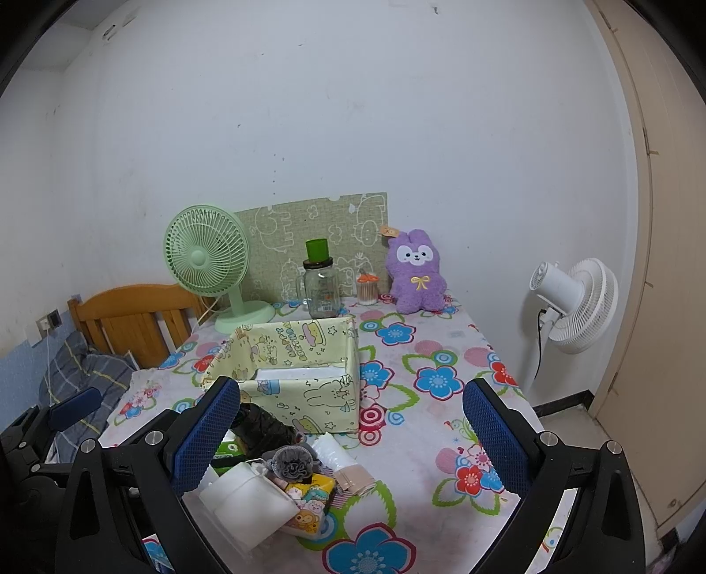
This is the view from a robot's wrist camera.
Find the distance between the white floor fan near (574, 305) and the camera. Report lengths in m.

The white floor fan near (574, 305) sits about 0.558 m away.

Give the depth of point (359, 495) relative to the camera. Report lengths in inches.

Its depth is about 9.2 in.

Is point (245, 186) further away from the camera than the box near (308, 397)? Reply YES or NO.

YES

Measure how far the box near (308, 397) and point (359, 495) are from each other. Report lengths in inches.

Around 5.0 in.

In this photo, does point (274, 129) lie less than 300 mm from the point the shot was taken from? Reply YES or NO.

NO

